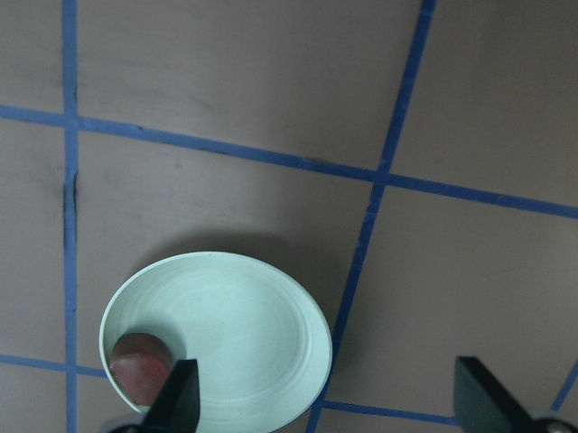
pixel of the plate - (x=234, y=334)
